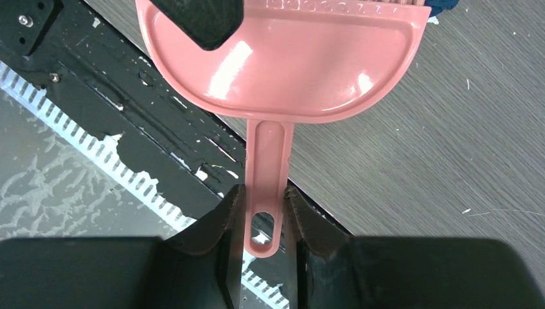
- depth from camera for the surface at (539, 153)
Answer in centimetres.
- Roughly 25.5 cm
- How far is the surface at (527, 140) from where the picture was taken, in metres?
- Roughly 0.253 m
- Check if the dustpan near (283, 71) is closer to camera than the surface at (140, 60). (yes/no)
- Yes
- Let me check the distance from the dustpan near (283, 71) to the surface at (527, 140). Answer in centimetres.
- Roughly 26.9 cm
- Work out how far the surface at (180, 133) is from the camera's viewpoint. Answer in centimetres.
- Roughly 28.5 cm
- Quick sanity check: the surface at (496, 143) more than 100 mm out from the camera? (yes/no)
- Yes
